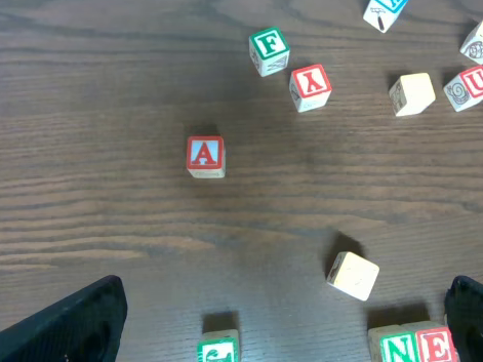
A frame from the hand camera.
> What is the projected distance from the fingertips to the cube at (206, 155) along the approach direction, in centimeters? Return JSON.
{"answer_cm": 19.4}
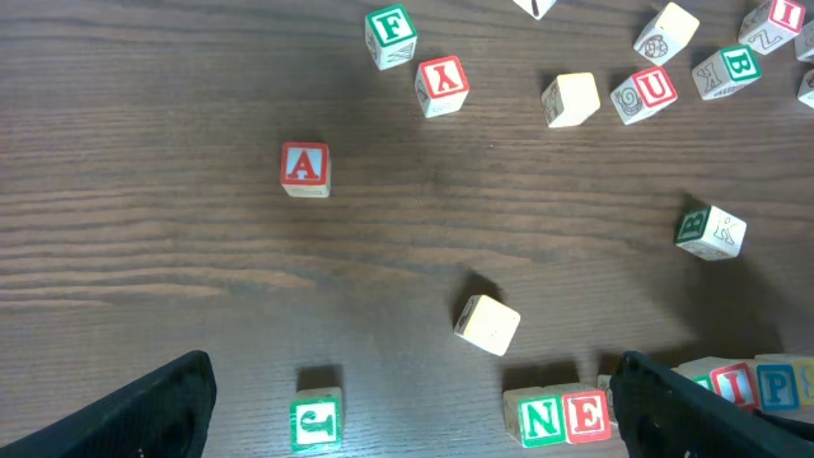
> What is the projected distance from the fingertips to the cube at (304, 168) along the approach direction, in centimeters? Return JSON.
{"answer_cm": 19.4}
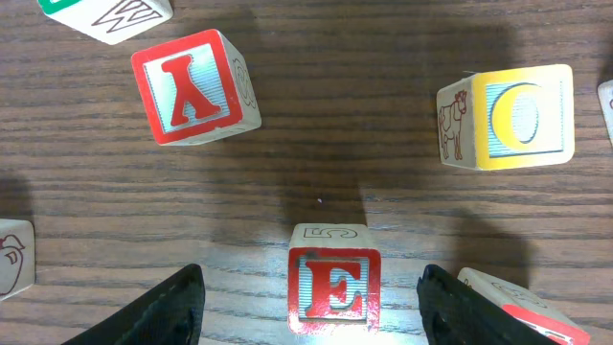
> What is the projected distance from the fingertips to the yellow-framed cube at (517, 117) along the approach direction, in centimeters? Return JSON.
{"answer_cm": 2.0}
